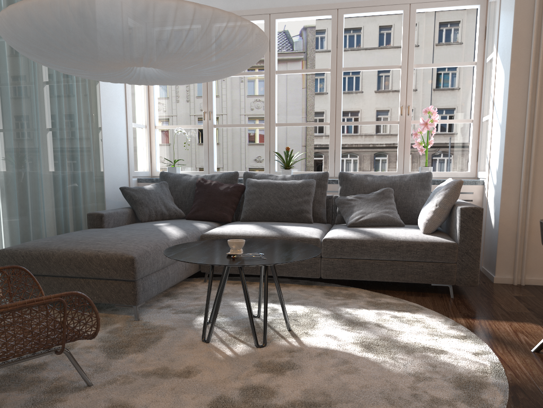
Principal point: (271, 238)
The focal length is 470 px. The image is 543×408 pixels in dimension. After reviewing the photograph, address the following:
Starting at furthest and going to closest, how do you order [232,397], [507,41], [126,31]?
[507,41] > [126,31] > [232,397]

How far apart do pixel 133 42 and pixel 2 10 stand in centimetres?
63

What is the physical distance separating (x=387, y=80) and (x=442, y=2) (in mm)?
54987

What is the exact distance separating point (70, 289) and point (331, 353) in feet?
5.38

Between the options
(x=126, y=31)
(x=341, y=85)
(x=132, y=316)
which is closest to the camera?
(x=126, y=31)

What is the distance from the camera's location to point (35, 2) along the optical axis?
2045 millimetres

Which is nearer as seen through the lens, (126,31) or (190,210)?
(126,31)

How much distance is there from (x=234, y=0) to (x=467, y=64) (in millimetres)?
2421

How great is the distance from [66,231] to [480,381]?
10.8 ft

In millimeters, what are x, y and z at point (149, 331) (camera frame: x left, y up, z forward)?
(681, -511, 2611)

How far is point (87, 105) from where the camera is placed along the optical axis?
13.5ft

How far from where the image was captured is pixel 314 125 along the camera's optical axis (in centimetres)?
486

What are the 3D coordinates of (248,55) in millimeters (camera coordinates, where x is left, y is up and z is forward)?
(125, 1020, 2606)

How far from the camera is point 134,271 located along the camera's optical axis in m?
2.74

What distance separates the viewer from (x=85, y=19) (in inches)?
81.4

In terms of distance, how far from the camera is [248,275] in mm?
4045

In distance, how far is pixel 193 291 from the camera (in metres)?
3.46

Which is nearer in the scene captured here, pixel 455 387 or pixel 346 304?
pixel 455 387

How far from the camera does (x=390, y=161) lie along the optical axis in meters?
56.4

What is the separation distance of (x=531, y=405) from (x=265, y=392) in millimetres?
1034

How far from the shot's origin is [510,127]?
3.60 meters

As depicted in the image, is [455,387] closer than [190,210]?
Yes

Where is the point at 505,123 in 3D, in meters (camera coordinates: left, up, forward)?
(-1.81, 0.89, 3.63)
